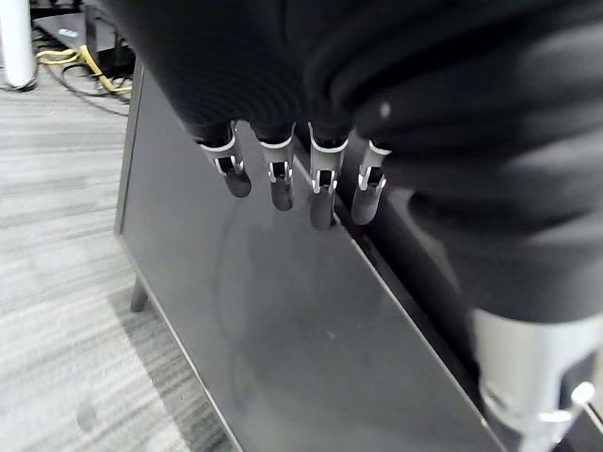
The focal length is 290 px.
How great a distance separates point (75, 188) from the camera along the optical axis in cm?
68.4

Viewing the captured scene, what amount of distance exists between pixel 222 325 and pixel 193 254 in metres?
0.091

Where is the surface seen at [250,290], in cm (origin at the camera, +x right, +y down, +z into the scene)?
(-5.7, 4.8, 29.5)

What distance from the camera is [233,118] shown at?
7.9 centimetres

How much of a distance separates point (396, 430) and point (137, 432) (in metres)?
0.501

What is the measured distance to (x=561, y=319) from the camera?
6.7 centimetres

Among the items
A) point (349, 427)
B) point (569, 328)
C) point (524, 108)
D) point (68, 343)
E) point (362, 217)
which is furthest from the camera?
point (68, 343)

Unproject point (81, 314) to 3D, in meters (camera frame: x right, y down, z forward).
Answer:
(-0.421, 0.136, 0.555)

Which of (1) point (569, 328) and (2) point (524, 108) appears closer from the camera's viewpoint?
(2) point (524, 108)

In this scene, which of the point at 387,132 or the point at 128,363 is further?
the point at 128,363

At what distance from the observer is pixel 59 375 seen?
0.495 meters

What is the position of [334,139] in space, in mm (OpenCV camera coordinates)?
(11, -40, 113)

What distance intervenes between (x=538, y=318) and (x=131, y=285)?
0.712 meters

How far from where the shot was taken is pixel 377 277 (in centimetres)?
19.2

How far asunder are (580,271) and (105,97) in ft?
3.679

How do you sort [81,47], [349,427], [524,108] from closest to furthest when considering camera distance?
[524,108] → [349,427] → [81,47]

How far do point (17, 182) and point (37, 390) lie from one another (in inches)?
17.04

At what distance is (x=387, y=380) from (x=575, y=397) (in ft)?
0.467

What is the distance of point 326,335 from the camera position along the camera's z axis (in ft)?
0.783

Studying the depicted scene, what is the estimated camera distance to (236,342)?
1.113 ft

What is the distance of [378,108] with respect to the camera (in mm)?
62

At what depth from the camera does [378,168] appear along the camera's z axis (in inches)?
4.46

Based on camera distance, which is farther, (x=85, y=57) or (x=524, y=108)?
(x=85, y=57)
